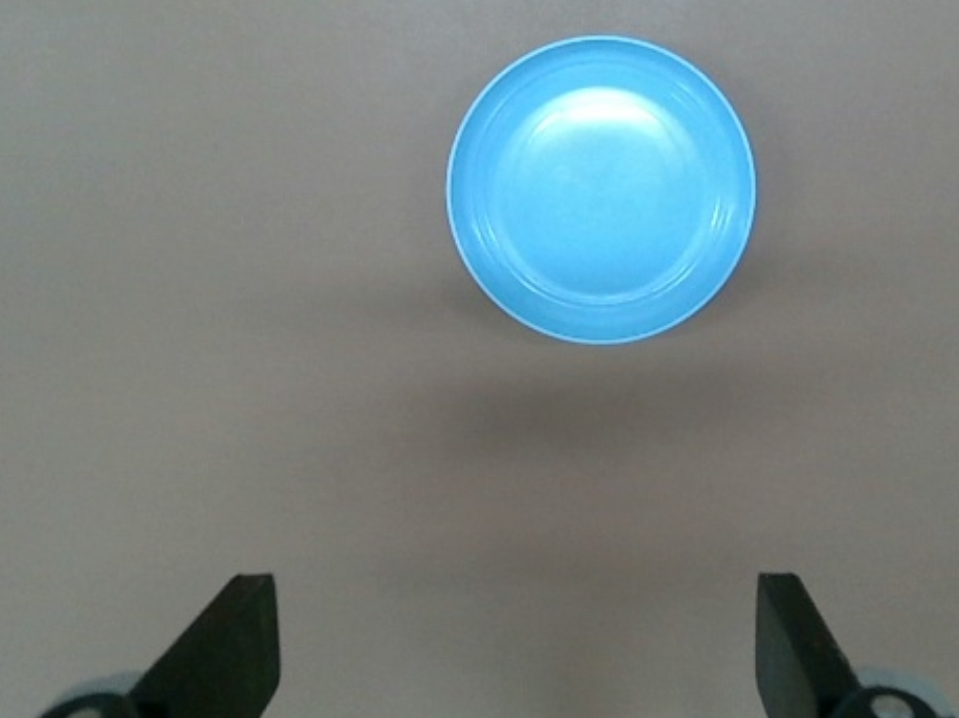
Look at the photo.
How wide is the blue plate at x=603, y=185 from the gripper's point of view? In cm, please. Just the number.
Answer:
19.9
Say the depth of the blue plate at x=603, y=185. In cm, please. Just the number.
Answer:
53.7
